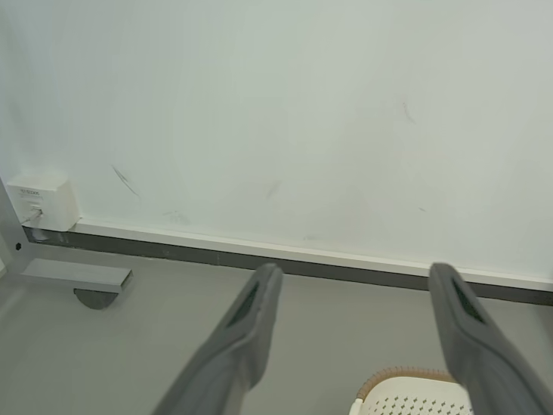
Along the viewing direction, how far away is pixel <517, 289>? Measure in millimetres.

705

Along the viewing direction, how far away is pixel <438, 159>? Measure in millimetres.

602

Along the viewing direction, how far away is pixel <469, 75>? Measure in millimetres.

529

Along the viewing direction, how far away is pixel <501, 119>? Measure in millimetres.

549

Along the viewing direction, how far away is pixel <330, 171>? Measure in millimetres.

651

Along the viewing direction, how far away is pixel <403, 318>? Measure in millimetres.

688

